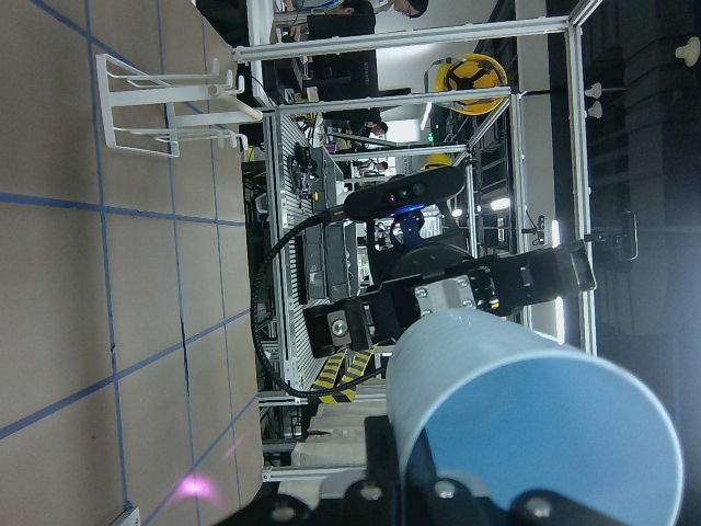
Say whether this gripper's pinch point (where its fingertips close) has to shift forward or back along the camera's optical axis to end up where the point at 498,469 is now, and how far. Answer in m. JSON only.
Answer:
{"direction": "forward", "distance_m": 0.033}

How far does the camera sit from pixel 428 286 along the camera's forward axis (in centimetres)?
28.1

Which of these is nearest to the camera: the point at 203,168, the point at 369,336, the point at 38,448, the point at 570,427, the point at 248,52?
the point at 570,427

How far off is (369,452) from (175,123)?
0.93m

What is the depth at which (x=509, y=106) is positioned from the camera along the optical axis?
195.5cm

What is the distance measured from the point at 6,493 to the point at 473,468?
52.9 cm

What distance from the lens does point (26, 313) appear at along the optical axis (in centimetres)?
55.4

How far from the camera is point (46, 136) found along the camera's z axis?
60.4 centimetres

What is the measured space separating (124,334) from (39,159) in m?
0.28

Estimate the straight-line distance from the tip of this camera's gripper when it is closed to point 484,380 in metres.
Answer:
0.06

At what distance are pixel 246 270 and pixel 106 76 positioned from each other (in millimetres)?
740

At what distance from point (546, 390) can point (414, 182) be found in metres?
0.17

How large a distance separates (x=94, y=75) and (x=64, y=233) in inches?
9.63

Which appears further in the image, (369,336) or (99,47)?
(99,47)

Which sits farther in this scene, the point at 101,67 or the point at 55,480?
the point at 101,67

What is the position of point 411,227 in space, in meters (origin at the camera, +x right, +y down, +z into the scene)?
(0.038, -0.025, 0.331)

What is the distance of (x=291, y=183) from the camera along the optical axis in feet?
6.99

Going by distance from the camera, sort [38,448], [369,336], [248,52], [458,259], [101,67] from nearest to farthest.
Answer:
[369,336], [458,259], [38,448], [101,67], [248,52]

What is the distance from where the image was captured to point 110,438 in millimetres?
701

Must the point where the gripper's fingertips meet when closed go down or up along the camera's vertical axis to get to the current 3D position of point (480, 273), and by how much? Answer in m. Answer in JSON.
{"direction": "up", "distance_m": 0.053}

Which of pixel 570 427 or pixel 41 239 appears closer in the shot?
pixel 570 427

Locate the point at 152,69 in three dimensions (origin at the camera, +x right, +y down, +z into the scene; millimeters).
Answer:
(-356, -346, 899)

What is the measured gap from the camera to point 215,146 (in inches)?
47.35

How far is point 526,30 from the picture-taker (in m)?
1.33

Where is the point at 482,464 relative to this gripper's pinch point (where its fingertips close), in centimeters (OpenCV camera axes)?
(3.8, 2.0, 3.7)

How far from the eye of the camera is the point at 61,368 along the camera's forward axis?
23.89 inches

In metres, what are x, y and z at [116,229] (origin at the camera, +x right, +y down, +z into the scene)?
(-0.349, -0.052, 0.748)
